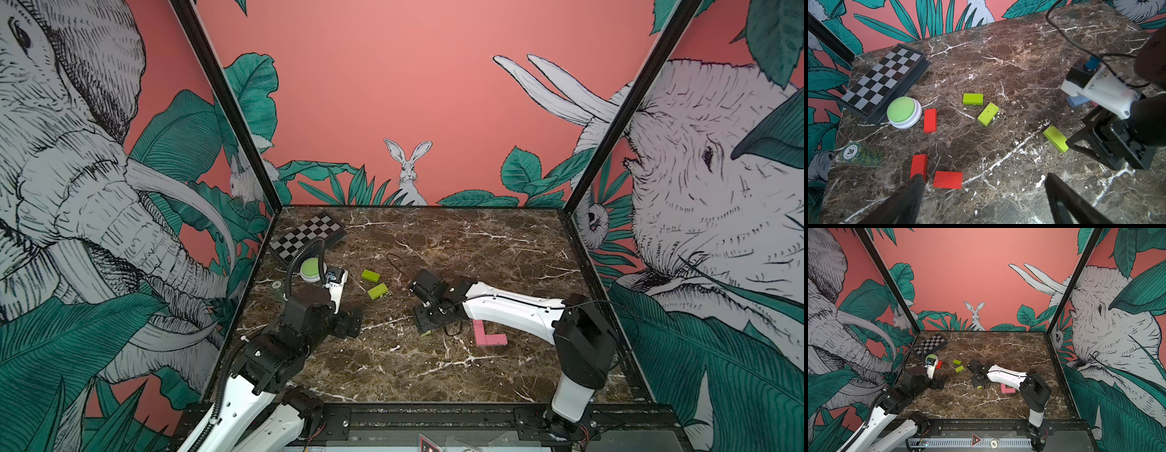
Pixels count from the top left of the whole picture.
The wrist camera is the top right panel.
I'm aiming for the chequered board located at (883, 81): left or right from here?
Left
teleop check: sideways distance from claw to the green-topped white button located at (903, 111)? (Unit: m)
Left 0.212 meters
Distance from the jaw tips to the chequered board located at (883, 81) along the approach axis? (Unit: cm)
30.4 centimeters
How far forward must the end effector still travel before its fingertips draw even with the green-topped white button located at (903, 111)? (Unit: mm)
230 millimeters
